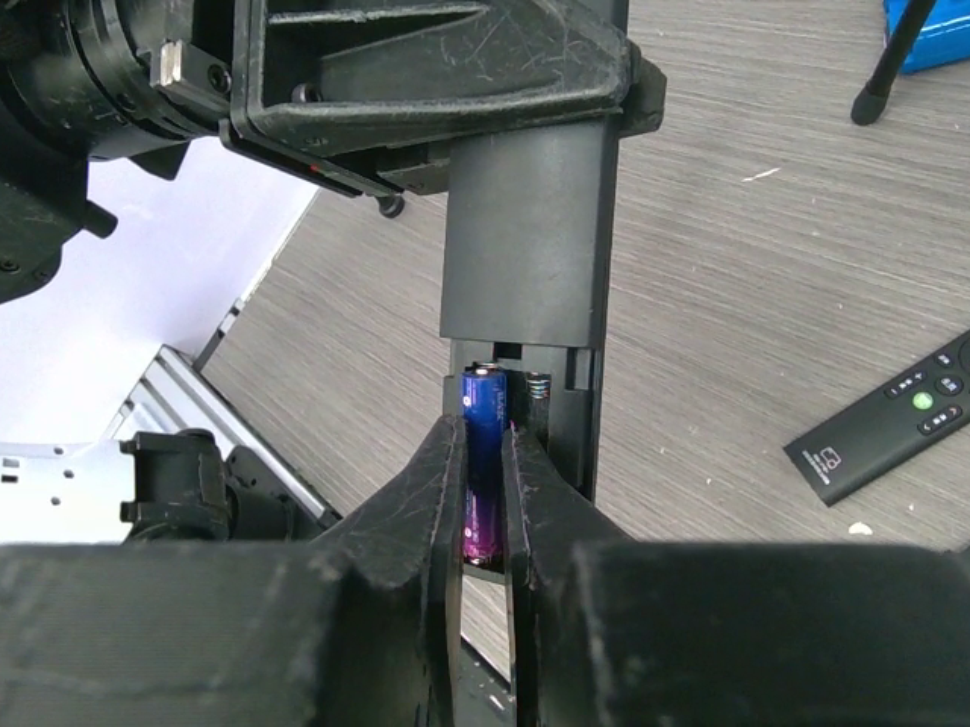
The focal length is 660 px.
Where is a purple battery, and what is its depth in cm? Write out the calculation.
Position in the image: (484, 382)
Edges: (484, 365), (484, 565)
Span in the image = 565 - 365 = 200 px
Physical span: about 4.2 cm
Depth = focal length * physical span / span in the image = 660 * 4.2 / 200 = 13.9 cm
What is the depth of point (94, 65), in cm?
18.8
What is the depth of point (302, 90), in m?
0.14
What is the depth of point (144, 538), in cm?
40.4
